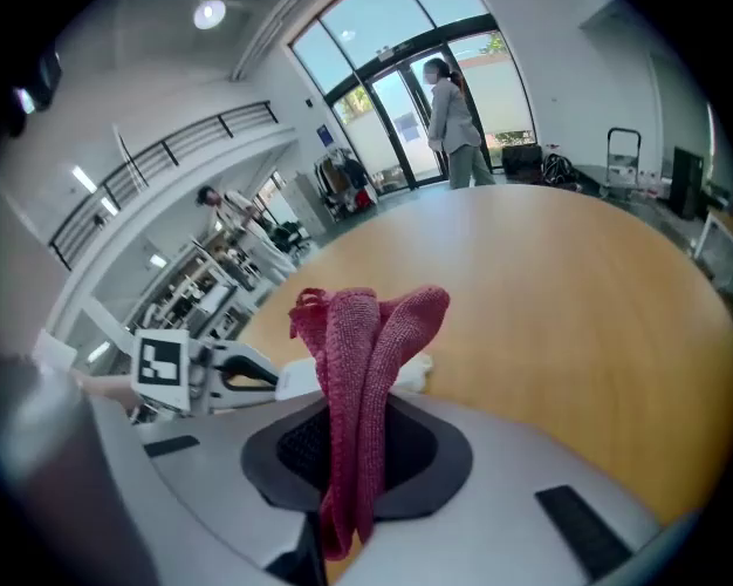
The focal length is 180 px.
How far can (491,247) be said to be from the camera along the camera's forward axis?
242 mm

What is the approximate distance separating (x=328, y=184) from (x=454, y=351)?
4.41m

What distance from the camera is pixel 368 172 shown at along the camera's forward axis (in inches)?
143.03

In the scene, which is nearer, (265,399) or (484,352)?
(484,352)

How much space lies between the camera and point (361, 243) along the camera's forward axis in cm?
48.3

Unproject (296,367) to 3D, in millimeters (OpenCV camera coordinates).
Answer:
(-92, 98, 214)

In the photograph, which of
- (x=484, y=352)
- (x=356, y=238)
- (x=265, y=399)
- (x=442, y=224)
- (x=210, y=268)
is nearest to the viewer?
(x=484, y=352)

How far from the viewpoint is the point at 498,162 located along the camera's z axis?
7.924 ft

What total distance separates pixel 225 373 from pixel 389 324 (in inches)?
9.17

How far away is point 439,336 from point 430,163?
13.821ft

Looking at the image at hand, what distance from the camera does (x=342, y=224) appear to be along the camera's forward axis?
3.91m

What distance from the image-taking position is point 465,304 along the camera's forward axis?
0.655ft

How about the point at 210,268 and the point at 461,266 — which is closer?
the point at 461,266

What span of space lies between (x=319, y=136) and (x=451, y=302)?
4.58m

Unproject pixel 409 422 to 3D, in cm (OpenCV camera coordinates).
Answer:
(1.9, 5.6, 6.5)

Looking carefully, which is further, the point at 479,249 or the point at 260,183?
the point at 260,183

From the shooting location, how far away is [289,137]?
301.1 cm

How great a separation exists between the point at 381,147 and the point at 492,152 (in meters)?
2.20

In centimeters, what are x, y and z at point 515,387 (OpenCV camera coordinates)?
(12.9, 8.0, 11.5)

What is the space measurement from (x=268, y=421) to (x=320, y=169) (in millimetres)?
4509

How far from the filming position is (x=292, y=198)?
384.5 cm

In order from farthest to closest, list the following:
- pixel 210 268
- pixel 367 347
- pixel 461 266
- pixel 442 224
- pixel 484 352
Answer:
pixel 210 268, pixel 442 224, pixel 461 266, pixel 484 352, pixel 367 347

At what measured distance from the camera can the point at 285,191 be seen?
3767 mm
